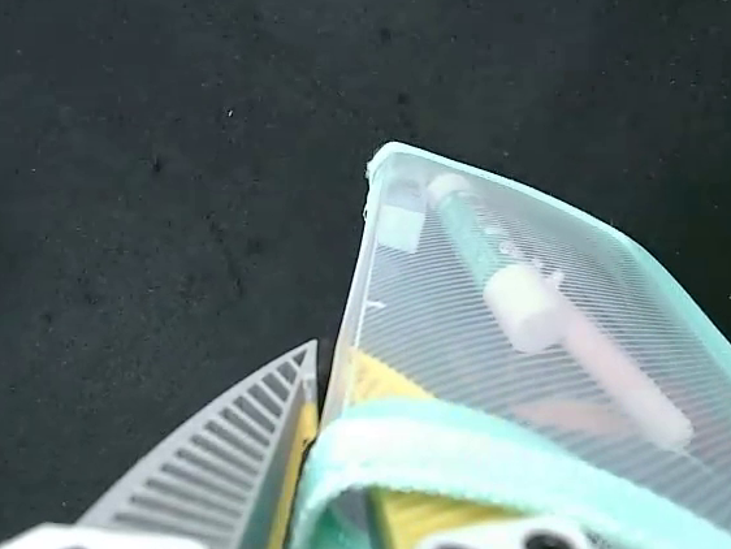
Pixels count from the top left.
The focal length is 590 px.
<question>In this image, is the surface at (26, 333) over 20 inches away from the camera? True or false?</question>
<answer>False.</answer>
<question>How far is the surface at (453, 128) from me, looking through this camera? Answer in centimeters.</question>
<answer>27 centimeters.</answer>
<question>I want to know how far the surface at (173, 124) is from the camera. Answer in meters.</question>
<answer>0.27 meters.</answer>
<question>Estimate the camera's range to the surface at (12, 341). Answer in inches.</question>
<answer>11 inches.</answer>
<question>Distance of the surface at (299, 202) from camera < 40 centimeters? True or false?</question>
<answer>True.</answer>
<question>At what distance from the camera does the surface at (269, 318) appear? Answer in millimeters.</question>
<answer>272 millimeters.</answer>
